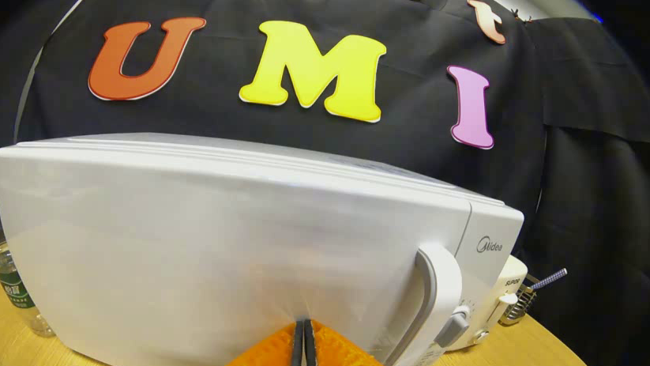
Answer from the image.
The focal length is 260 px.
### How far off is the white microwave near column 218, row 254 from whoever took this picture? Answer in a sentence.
The camera is separated from the white microwave near column 218, row 254 by 102 millimeters.

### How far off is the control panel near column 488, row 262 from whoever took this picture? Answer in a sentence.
The camera is separated from the control panel near column 488, row 262 by 145 millimeters.

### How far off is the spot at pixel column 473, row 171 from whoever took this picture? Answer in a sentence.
The camera is separated from the spot at pixel column 473, row 171 by 636 millimeters.

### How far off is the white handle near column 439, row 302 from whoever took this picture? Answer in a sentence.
The camera is separated from the white handle near column 439, row 302 by 104 millimeters.

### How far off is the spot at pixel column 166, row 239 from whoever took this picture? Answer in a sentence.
The camera is separated from the spot at pixel column 166, row 239 by 95 millimeters.

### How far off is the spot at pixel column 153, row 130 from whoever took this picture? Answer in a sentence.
The camera is separated from the spot at pixel column 153, row 130 by 481 millimeters.

